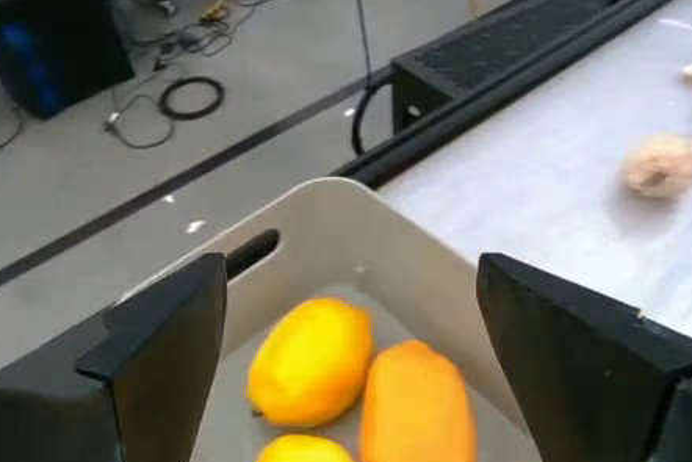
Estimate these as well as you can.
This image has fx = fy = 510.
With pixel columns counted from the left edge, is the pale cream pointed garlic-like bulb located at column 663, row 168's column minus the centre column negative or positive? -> positive
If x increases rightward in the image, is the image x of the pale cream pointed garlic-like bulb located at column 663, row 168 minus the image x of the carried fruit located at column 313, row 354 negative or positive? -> positive
